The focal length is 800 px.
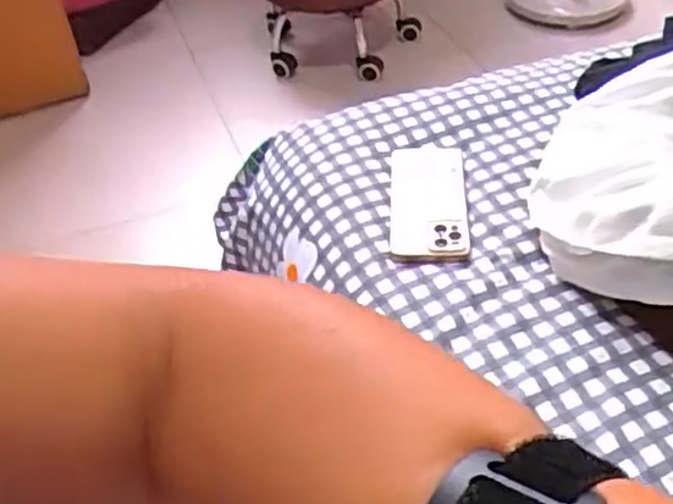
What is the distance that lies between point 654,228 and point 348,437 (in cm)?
46.5

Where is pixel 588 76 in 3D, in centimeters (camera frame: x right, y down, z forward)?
(27.6, -19.3, 85.7)

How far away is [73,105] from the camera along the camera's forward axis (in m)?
1.876

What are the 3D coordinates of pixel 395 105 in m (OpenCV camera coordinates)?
(0.066, -0.163, 0.890)

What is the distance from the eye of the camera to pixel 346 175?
821 mm

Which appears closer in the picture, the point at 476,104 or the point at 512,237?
the point at 512,237

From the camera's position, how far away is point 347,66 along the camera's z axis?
5.877ft

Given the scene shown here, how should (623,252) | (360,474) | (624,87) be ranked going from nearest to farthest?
(360,474) → (623,252) → (624,87)

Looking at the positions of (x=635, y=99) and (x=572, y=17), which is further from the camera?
(x=572, y=17)

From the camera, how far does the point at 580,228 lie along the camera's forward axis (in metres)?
0.648

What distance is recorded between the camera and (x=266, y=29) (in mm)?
1925

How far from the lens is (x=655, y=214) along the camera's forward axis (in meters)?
0.595

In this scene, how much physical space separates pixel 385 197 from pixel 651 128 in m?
0.259

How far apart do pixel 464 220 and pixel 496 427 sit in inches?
21.56

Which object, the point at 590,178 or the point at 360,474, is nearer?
the point at 360,474

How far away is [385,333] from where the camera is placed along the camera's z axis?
228 mm

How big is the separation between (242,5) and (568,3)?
0.842m

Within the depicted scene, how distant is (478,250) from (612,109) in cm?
19.7

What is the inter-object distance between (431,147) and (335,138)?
4.16 inches

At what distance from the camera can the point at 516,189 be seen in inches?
30.24

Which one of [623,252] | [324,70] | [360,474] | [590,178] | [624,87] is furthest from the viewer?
[324,70]

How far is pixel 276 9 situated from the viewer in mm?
1826

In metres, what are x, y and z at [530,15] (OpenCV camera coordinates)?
(0.471, -0.574, 1.907)
